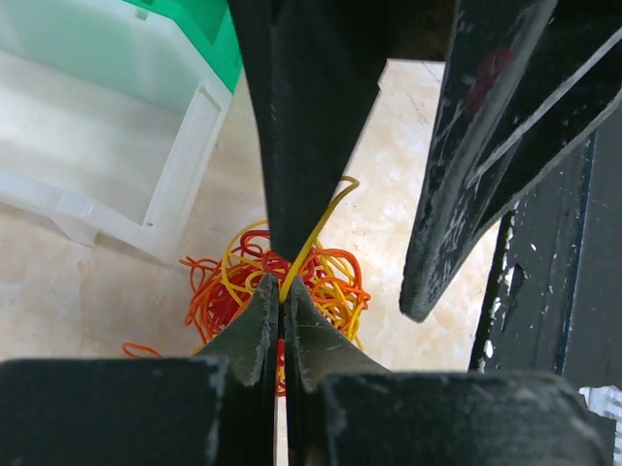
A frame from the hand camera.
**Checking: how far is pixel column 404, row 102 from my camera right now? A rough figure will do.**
I'd estimate 35 centimeters.

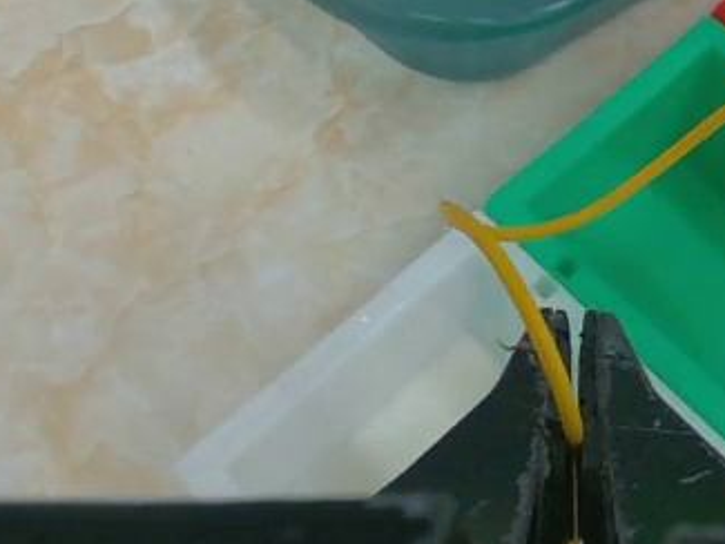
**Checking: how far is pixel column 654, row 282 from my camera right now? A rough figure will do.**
I'd estimate 38 centimeters.

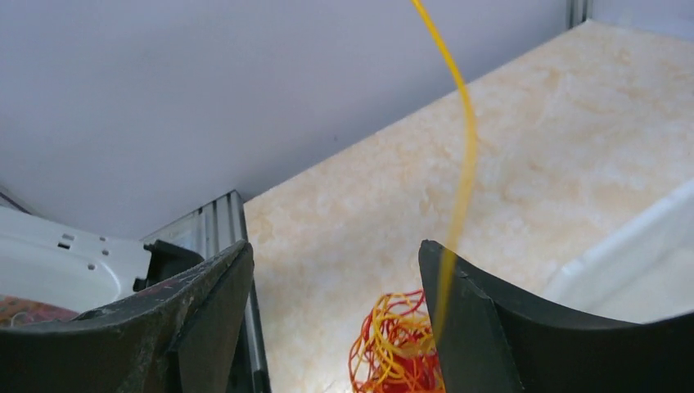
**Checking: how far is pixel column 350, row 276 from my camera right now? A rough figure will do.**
I'd estimate 43 centimeters.

